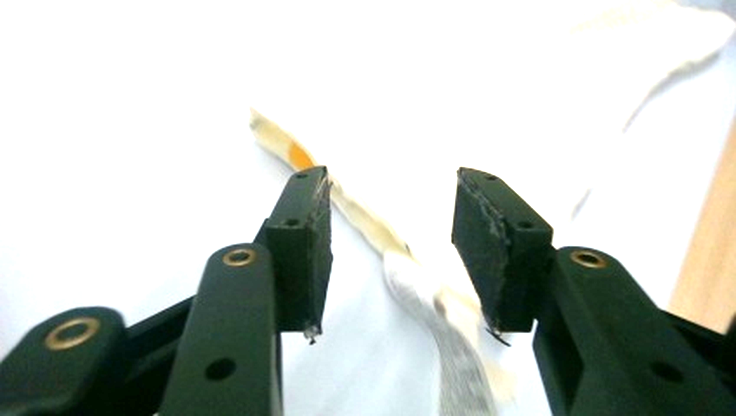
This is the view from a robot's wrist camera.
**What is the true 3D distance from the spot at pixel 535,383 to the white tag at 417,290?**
5.6 centimetres

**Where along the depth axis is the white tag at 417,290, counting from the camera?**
13.5 centimetres

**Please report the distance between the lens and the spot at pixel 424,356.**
13.8 centimetres

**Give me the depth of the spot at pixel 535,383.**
13.7 centimetres

